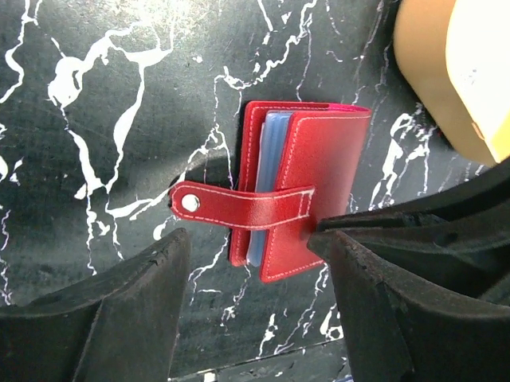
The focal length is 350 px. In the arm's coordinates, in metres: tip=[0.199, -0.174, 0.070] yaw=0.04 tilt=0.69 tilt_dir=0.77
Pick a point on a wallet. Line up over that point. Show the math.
Wallet: at (304, 137)
Spot straight below the gripper: (223, 203)
Gap right in the picture ≈ 0.044 m
Gap up in the picture ≈ 0.030 m
Picture right, in the arm's axes = (cos(yaw), sin(yaw)) = (cos(0.04), sin(0.04)) = (0.999, 0.040)
Picture up, in the arm's axes = (-sin(yaw), cos(yaw)) = (-0.040, 0.999)
Move = gap right * picture right + gap up * picture up = 0.044 * (0.999, 0.040) + 0.030 * (-0.040, 0.999) = (0.043, 0.032) m
Goal = tip + move = (0.199, -0.174) + (0.043, 0.032) = (0.242, -0.142) m
Distance to move = sqrt(0.043^2 + 0.032^2) = 0.054 m
Already lined up (within 0.02 m)? 0.054 >= 0.02, so no
